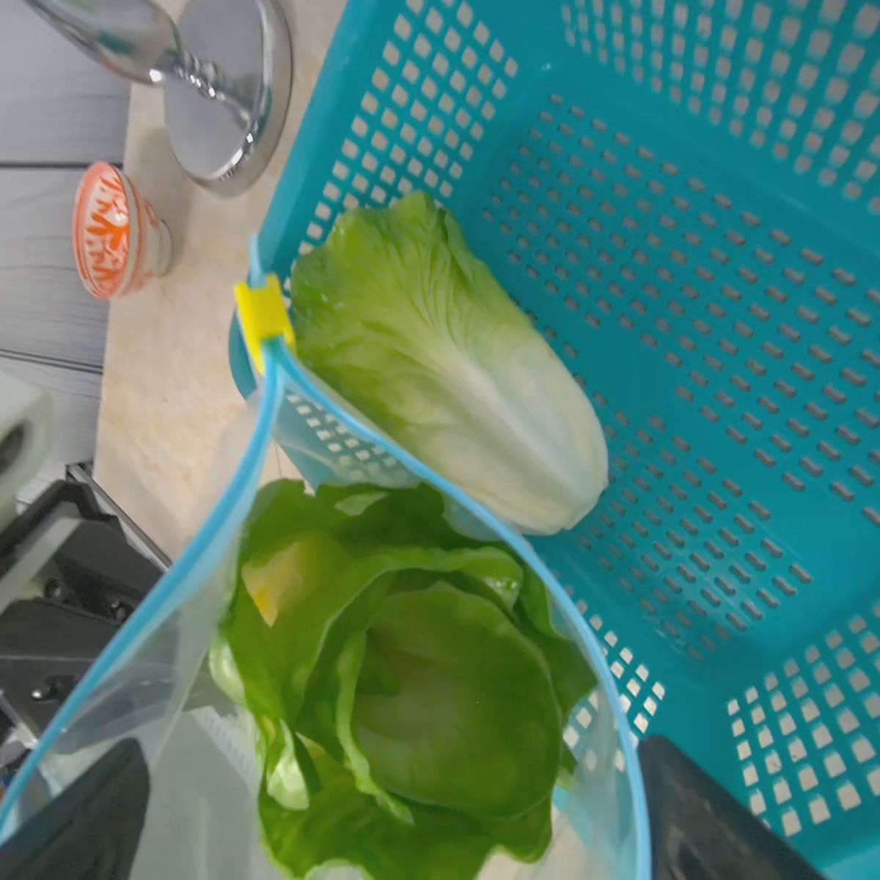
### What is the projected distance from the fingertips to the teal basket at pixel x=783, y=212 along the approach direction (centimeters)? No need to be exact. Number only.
18

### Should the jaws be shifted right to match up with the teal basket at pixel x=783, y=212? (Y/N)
Y

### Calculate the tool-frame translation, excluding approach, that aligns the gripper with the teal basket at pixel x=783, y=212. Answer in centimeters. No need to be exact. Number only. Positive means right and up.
17, 8

